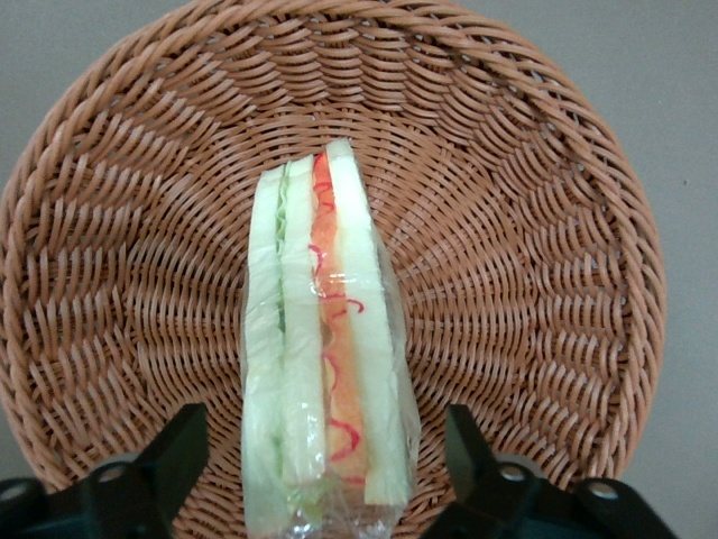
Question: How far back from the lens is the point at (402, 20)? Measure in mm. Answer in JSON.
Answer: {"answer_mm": 167}

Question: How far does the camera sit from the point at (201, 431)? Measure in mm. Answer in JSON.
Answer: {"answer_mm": 145}

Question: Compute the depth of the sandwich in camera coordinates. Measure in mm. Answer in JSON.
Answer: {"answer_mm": 135}

